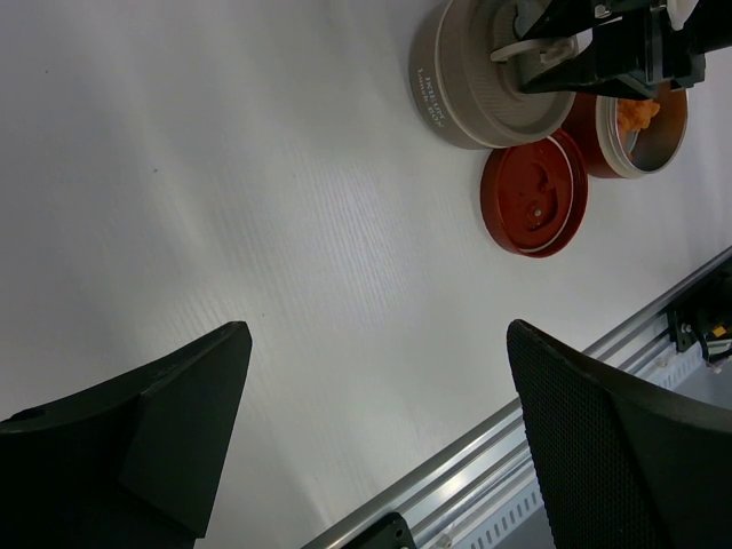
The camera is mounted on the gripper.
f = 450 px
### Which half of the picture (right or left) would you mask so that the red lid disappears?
right

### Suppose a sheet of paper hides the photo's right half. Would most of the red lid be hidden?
yes

